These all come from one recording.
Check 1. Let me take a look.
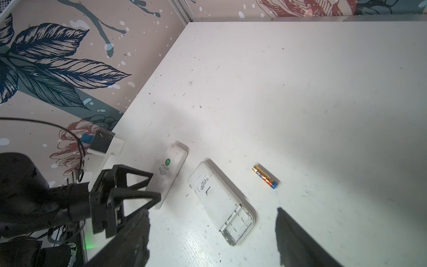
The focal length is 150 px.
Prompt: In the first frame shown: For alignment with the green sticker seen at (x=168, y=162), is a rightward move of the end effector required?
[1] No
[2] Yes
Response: [1] No

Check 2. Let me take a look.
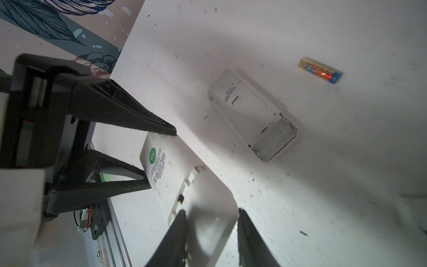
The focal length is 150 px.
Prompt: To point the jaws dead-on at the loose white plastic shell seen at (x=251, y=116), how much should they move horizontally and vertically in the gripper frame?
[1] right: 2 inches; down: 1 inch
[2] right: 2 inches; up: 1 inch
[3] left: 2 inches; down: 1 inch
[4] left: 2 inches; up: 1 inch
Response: [2] right: 2 inches; up: 1 inch

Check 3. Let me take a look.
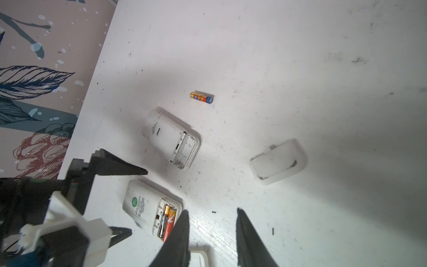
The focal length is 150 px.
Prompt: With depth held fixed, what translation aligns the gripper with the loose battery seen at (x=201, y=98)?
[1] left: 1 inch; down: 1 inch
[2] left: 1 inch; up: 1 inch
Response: [2] left: 1 inch; up: 1 inch

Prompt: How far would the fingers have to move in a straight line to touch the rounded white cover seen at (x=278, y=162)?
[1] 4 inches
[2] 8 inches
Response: [1] 4 inches

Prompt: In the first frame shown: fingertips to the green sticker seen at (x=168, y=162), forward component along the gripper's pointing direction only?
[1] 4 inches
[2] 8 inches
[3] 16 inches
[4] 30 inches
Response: [2] 8 inches

